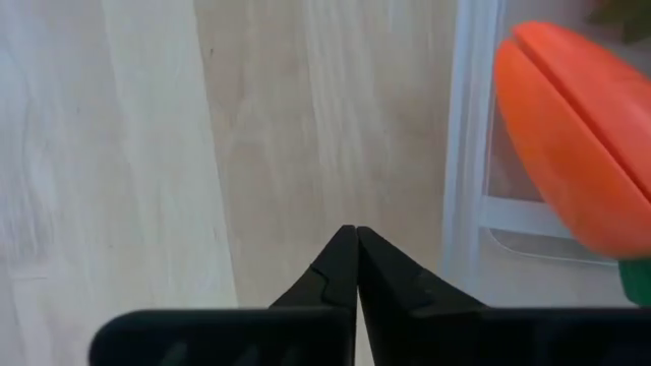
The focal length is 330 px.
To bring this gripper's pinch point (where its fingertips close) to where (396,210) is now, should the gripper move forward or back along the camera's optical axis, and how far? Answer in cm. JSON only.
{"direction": "forward", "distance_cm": 2.6}

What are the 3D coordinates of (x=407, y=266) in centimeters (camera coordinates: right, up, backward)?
(1.8, -1.9, -7.6)

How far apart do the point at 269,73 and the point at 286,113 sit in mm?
19

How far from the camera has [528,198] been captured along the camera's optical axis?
12.4cm

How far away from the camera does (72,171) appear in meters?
0.171

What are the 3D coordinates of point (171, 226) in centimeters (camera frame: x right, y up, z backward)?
(-7.7, -2.0, -16.1)

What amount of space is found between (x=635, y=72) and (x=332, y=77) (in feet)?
0.308

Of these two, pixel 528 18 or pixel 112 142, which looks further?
pixel 112 142

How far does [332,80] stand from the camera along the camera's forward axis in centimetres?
13.5

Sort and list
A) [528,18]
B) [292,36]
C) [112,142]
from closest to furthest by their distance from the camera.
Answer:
[528,18] < [292,36] < [112,142]

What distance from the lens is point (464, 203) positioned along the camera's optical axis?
0.422 ft

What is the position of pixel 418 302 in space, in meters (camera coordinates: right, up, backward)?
(0.017, -0.022, -0.061)

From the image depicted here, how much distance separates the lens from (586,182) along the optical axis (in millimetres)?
86

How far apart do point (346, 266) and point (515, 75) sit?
7.3 cm

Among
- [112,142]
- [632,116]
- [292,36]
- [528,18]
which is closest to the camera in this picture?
[632,116]

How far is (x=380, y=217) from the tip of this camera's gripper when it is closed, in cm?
3.0

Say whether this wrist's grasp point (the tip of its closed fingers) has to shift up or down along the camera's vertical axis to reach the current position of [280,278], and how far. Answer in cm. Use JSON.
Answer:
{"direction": "down", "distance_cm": 2.3}

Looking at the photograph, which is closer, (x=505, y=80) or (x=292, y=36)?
(x=505, y=80)

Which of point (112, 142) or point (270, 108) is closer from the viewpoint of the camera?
point (270, 108)

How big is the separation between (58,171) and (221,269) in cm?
10.5

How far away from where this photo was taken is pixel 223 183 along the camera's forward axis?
0.497ft

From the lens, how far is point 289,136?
14.2cm

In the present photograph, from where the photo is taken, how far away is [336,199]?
140mm

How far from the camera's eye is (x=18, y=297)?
19.0cm

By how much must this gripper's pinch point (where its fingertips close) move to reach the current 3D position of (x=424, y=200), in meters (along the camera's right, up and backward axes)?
(0.029, 0.013, -0.023)

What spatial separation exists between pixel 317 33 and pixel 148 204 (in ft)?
0.378

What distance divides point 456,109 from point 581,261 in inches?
2.90
